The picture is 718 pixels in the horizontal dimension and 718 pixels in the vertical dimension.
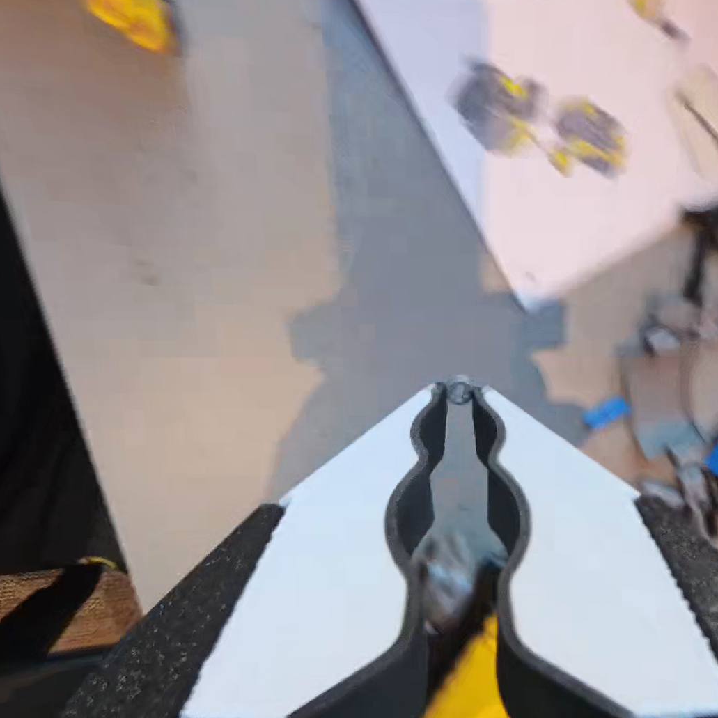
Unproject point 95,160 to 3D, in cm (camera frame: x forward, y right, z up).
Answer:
(20.8, -7.8, 5.9)

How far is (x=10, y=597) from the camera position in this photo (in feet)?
3.404

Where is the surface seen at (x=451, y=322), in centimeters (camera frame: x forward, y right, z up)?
(19.9, 3.5, 1.2)

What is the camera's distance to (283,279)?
0.674ft

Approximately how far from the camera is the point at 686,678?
0.183 feet

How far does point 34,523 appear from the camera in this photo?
0.315m

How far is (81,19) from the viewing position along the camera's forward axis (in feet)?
0.665

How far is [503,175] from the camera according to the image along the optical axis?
0.189 metres

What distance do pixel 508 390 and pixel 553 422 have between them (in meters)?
0.022

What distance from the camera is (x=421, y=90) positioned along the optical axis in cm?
18.9

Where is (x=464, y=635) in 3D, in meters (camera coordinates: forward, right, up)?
(0.179, 0.037, -0.096)

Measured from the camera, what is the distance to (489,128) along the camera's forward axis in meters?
0.188

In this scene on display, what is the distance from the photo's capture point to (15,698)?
28.6 centimetres
